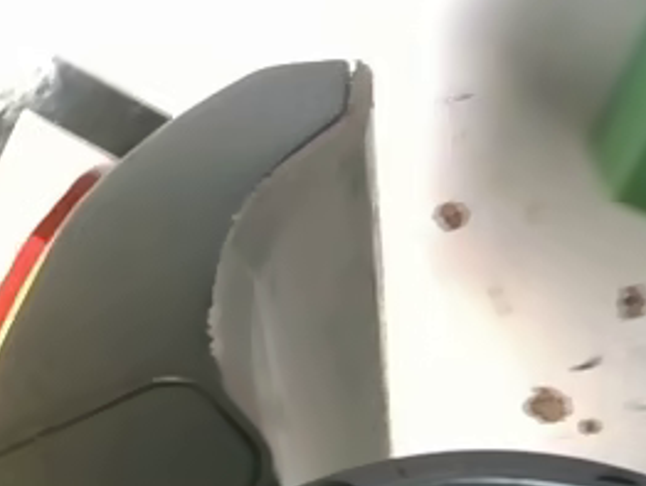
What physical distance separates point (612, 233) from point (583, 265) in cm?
1.2

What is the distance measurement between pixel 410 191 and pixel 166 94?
6.7 cm

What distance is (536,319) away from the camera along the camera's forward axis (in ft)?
0.859

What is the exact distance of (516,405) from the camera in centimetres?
27.4

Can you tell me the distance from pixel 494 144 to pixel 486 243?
2.8cm

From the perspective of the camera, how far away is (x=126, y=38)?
237 millimetres

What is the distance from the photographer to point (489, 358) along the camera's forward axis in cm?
26.8

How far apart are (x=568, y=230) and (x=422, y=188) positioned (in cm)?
4.0

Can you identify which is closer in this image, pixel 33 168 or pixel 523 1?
pixel 523 1

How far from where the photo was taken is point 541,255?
0.253m

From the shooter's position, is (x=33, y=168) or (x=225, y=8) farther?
(x=33, y=168)

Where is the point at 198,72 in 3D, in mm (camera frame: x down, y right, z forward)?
(-43, -31, 240)

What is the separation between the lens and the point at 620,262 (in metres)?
0.252

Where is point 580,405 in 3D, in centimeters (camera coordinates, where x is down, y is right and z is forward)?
(4.6, 7.3, 27.3)

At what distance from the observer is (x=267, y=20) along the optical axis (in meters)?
0.232

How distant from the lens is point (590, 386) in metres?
0.269

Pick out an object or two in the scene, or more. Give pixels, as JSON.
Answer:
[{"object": "red cube", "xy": [33, 260]}]
